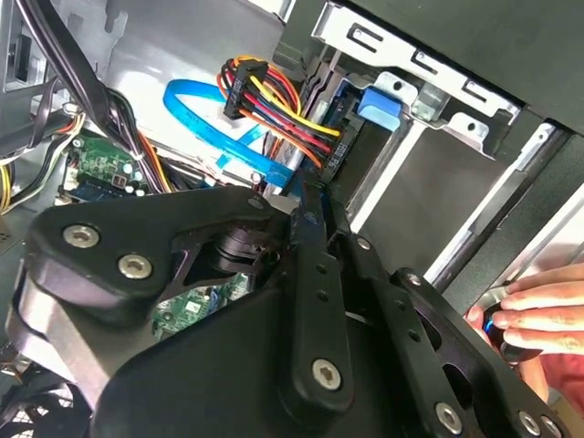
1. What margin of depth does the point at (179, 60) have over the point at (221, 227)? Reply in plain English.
The point at (179, 60) sits 18.0 cm further back.
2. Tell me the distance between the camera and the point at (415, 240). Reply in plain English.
The point at (415, 240) sits about 22.4 cm away.
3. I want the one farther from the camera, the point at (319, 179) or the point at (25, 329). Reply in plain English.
The point at (319, 179) is further.
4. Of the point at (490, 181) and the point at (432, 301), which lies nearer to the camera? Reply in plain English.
The point at (432, 301), I think.
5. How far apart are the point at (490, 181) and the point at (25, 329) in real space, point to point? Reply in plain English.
Roughly 17.2 cm.
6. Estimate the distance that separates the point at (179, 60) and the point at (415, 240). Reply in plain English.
Roughly 21.9 cm.
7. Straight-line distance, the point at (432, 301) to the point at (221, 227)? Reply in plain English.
The distance is about 6.8 cm.
